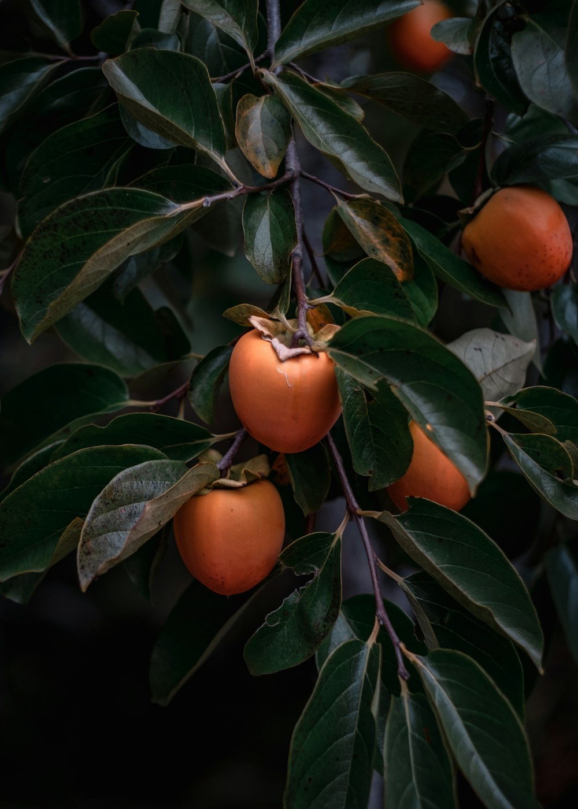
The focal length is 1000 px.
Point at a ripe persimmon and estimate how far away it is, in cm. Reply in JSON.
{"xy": [282, 394], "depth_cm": 53.9}
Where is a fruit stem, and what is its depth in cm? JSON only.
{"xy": [370, 556], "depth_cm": 60.0}
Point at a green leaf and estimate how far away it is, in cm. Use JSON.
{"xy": [420, 383], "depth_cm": 51.9}
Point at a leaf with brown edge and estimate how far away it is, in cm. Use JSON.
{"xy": [263, 132], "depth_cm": 62.8}
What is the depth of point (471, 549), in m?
0.571
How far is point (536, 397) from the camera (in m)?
0.670
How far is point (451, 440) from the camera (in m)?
0.507
